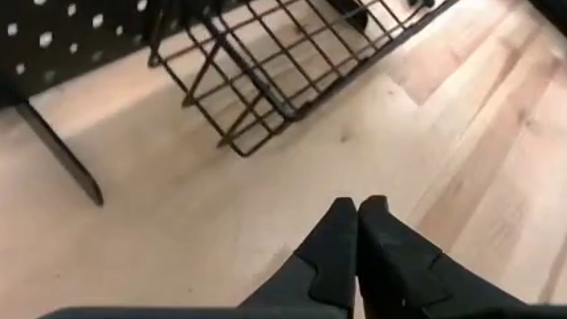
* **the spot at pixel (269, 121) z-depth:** 29.4 centimetres
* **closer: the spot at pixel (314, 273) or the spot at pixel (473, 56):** the spot at pixel (314, 273)
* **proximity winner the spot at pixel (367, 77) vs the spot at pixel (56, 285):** the spot at pixel (56, 285)
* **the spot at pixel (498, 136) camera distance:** 38.1 centimetres
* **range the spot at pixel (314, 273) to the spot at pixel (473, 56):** 42.9 centimetres
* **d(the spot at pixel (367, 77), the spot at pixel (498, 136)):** 14.0 centimetres
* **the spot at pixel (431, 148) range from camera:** 34.1 centimetres
